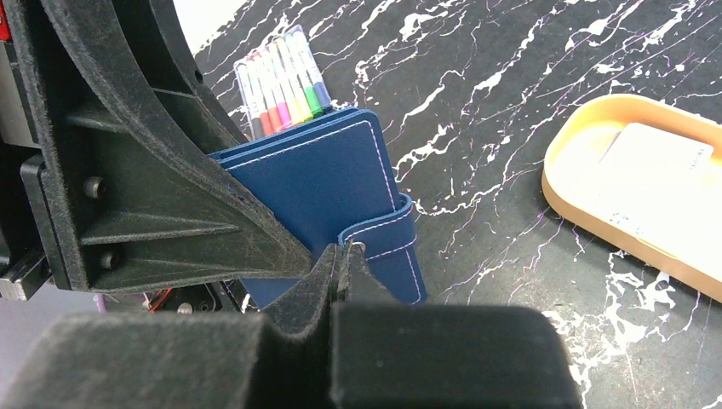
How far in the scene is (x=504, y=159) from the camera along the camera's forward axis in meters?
0.340

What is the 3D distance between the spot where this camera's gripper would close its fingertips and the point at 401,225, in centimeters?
2.6

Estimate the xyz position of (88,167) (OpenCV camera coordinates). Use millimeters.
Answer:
(-82, -12, 110)

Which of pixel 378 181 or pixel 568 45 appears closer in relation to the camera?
pixel 378 181

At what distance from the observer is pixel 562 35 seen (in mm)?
361

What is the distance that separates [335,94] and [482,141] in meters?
0.180

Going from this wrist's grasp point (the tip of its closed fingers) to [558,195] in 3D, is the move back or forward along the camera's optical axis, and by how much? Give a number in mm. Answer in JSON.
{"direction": "forward", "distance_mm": 128}

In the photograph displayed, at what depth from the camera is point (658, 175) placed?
10.70 inches

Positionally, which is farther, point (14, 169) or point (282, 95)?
point (282, 95)

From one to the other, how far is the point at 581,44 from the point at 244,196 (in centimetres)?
36.8

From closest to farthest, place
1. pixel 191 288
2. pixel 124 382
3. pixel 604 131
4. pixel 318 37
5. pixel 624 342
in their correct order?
pixel 124 382 < pixel 624 342 < pixel 604 131 < pixel 191 288 < pixel 318 37

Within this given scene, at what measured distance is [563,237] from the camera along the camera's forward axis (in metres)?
0.303

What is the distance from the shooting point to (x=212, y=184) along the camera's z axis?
12.0 cm

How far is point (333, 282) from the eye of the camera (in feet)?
0.331

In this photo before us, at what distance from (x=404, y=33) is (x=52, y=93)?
0.398 m

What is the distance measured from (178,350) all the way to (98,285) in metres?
0.120

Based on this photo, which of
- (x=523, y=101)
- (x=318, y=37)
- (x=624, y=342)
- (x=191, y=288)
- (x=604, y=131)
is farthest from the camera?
(x=318, y=37)

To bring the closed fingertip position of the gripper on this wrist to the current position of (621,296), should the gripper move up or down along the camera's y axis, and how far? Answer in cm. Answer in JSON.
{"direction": "down", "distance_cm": 4.9}

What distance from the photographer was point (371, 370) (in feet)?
0.099

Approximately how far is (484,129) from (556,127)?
63 millimetres

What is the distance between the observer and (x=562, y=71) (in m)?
0.349

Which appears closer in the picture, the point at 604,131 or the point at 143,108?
the point at 143,108

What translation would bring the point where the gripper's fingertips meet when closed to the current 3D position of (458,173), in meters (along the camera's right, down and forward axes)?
(0.100, -0.051, 0.201)

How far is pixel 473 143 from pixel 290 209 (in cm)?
26.1

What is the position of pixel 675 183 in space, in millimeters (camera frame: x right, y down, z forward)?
(229, -18, 266)

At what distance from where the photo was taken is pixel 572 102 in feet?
1.102

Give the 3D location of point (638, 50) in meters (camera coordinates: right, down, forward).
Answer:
(0.251, -0.143, 0.332)
